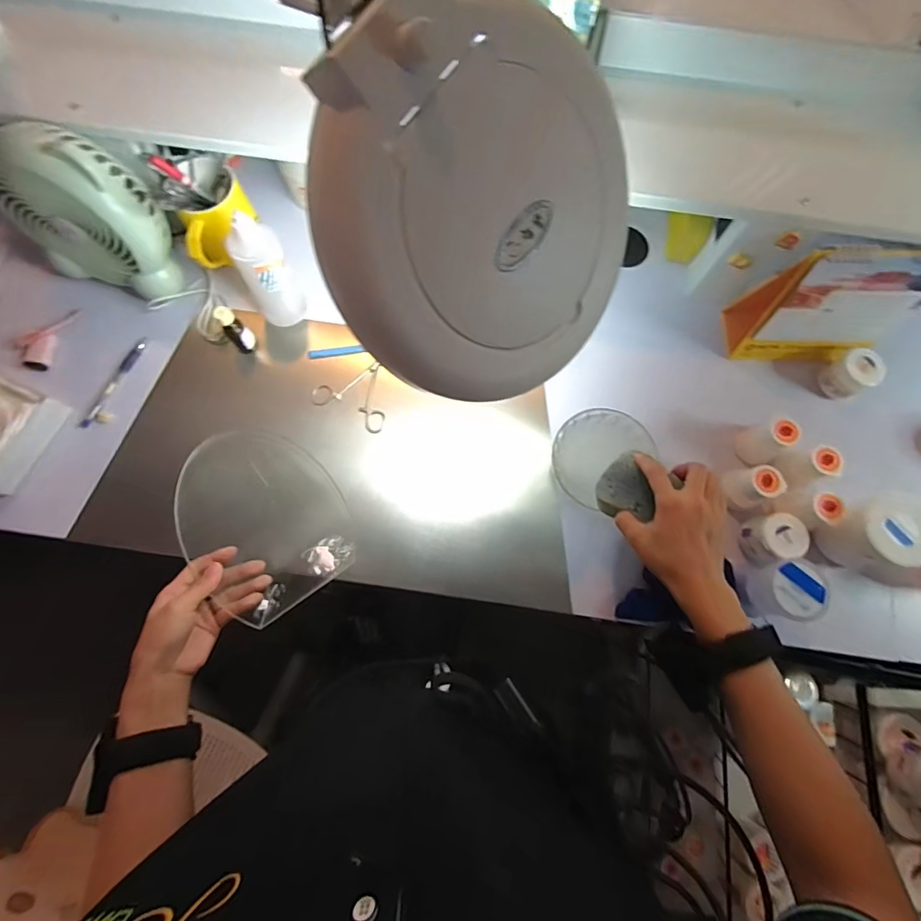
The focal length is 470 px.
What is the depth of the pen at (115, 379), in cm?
60.8
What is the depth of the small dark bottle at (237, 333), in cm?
58.9
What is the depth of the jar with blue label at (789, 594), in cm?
50.9
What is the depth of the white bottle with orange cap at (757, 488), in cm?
54.8
